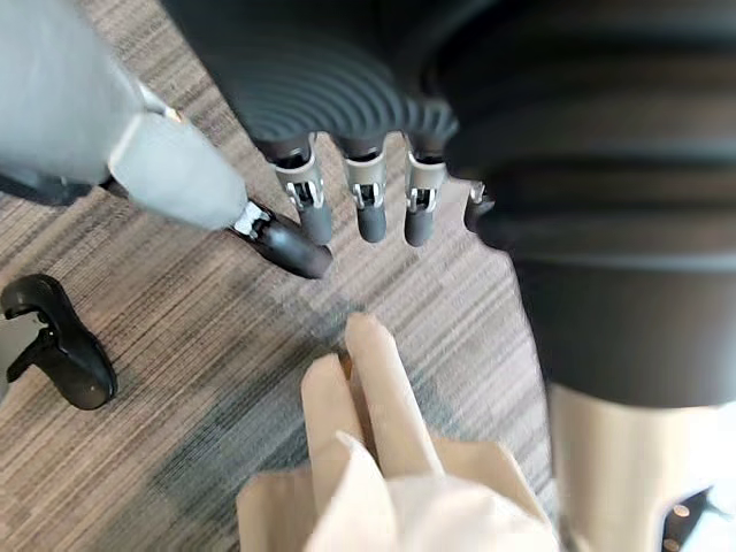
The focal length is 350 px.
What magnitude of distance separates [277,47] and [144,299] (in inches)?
23.01

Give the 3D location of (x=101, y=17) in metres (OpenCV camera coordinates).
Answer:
(-0.408, -0.397, 0.508)

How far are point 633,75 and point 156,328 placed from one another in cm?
62.8

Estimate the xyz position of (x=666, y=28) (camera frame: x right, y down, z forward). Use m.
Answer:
(0.036, -0.032, 0.042)

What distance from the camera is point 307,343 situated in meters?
0.565

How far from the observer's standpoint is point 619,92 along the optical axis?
4.7cm

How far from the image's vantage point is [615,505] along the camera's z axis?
8.2 centimetres

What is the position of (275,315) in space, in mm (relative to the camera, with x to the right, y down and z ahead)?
(-166, 47, 563)

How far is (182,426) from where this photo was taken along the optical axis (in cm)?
54.6

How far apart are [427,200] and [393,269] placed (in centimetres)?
43.4

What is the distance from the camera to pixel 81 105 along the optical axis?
0.580ft

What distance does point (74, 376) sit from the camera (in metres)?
0.497

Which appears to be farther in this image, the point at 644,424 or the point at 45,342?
the point at 45,342

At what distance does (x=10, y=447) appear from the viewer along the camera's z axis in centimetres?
50.7

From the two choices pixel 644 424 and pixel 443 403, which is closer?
pixel 644 424

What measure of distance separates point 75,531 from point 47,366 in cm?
26.6

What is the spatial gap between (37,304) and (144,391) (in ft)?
0.608

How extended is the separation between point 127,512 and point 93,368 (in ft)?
0.767

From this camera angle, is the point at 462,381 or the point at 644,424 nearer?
the point at 644,424

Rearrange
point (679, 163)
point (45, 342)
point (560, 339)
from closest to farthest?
1. point (679, 163)
2. point (560, 339)
3. point (45, 342)

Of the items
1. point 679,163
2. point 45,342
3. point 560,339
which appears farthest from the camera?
point 45,342

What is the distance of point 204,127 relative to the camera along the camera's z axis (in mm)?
534

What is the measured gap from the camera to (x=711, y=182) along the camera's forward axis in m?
0.049
